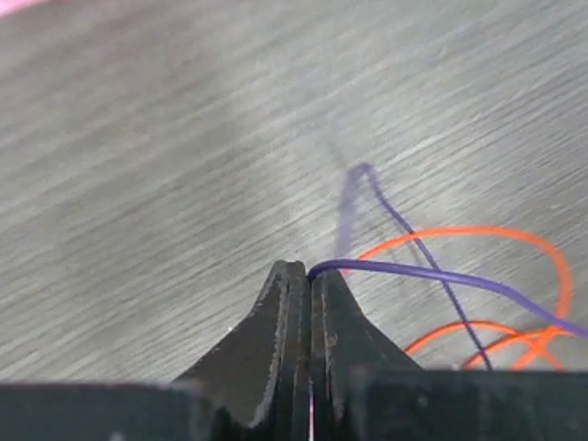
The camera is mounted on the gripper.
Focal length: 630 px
- Guess how far the surface at <584, 309> is from the lens. Reply in plain English.
- The surface at <584, 309> sits about 10.5 in away.
- Say the depth of the surface at <441, 19>. Reply in plain English.
- The depth is 9.8 in.
- please estimate depth for the surface at <387, 43>
Reply in plain English.
- Around 9.7 in.
- How far apart are the surface at <494, 5> and the surface at <441, 19> in real space, point to point? Reply in plain English.
- Looks like 0.9 in.
- The surface at <187, 262> is less than 18 in from camera, true?
- yes
- Camera-to-surface at <494, 5> range? Reply in plain English.
- The camera is 9.9 in from the surface at <494, 5>.
- Find the distance between the surface at <88, 206> and the camera. Reply in plain English.
- About 9.4 in from the camera.
- what is distance of the surface at <40, 344> to the camera
Reply in plain English.
- I'd say 9.4 in.
